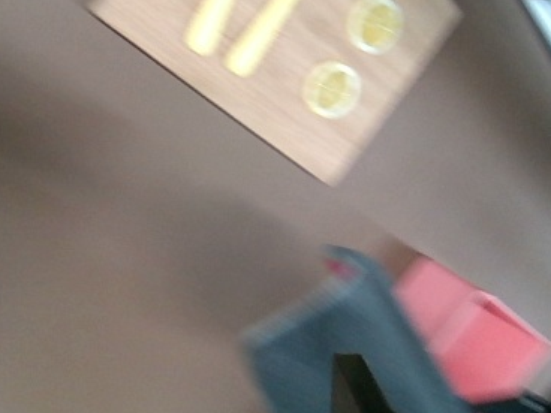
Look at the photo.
Checking: how far is the grey cloth at column 360, row 332 from my camera right now? I need it in cm. No need to be exact. That's 36 cm.
The grey cloth at column 360, row 332: left or right of the hand? Right, as far as I can tell.
